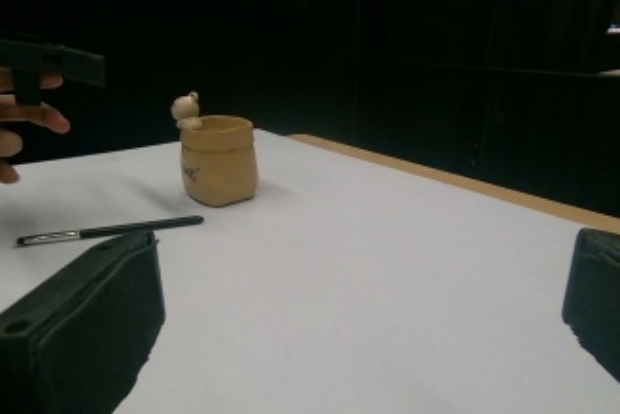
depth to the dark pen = 13.6 inches
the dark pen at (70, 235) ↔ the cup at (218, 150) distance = 5.7 inches
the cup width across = 2.8 inches
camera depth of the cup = 15.3 inches
